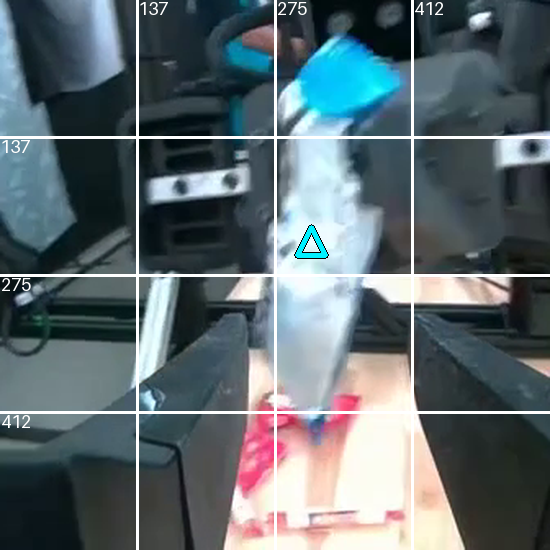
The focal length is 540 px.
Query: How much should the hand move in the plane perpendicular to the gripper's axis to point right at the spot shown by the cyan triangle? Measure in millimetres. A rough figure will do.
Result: Left 6 millimetres and up 20 millimetres.
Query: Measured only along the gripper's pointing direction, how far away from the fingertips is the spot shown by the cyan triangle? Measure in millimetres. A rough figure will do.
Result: 6 millimetres.
